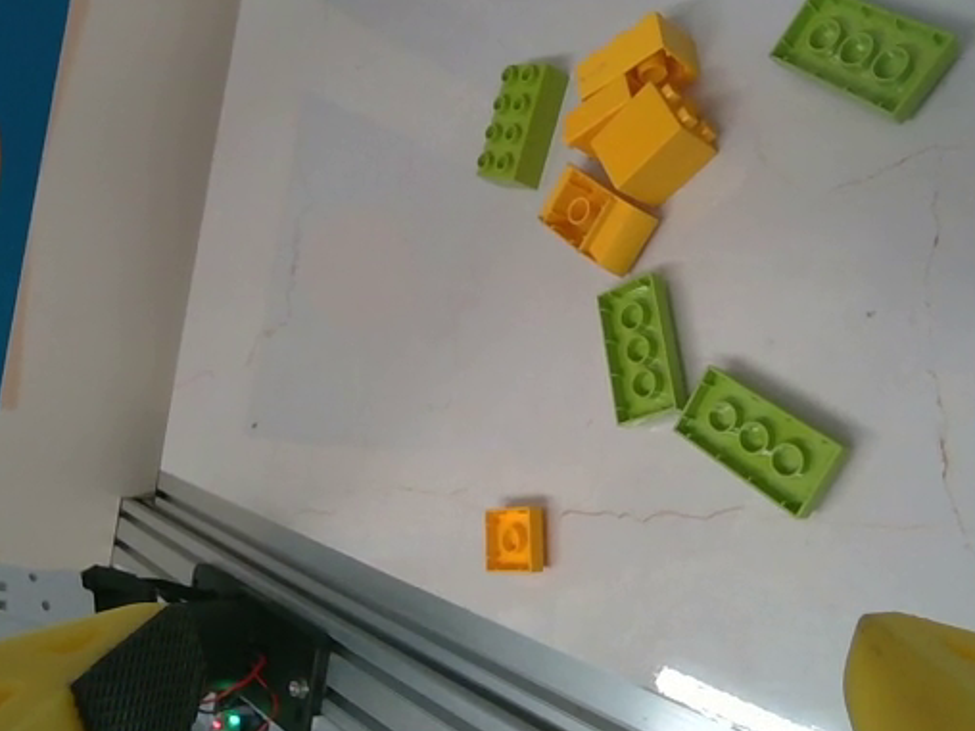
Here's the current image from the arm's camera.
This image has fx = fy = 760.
Which side of centre would the green lego seen at (881,56) appear on in a copy of this photo wrongly mirrored left-to-right twice, left or right?
right

Which side of the gripper, left or right, faces toward the green lego seen at (881,56) in the camera image?
right

